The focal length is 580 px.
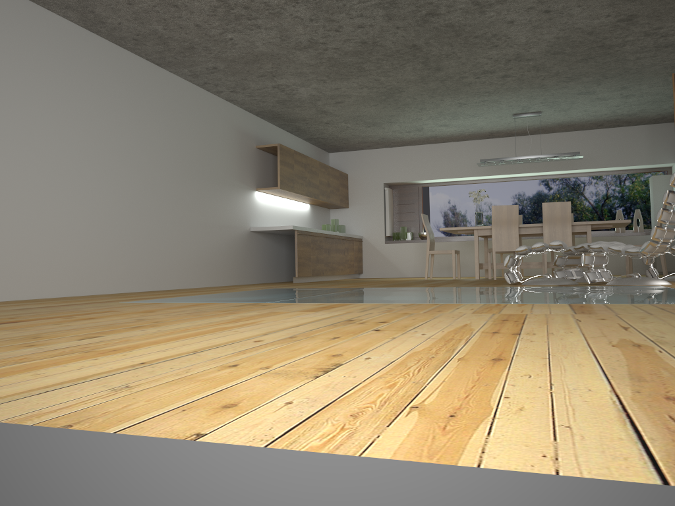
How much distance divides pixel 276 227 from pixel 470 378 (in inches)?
281

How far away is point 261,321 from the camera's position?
2342mm

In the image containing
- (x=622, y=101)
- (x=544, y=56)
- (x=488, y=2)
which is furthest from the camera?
(x=622, y=101)

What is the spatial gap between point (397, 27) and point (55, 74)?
308 centimetres

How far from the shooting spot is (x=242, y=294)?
492 centimetres

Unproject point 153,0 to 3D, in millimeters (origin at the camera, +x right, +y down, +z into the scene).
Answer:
(-1529, -1947, 4850)

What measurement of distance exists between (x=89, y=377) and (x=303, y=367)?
0.43 m

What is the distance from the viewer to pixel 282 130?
9401mm

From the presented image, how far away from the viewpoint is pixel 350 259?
1040 centimetres

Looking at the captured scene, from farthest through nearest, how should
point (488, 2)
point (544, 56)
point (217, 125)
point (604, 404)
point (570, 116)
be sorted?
point (570, 116) > point (217, 125) > point (544, 56) > point (488, 2) > point (604, 404)

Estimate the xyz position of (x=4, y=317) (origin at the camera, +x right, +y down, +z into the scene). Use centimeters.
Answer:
(-161, 40, 282)

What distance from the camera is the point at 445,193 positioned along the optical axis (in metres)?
11.1

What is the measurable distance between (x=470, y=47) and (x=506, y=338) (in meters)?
4.98

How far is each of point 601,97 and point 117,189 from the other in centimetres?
634

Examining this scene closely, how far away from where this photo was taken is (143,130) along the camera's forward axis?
611cm

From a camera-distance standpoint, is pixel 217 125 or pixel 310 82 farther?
pixel 217 125

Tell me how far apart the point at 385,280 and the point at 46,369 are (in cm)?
784

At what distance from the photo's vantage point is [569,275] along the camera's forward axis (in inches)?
260

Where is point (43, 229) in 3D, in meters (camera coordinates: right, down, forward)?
(-2.44, -0.05, 4.85)

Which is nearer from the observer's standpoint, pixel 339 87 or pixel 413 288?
pixel 413 288

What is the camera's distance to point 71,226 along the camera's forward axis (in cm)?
514

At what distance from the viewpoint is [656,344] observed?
1.47 metres

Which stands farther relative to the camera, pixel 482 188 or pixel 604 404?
pixel 482 188
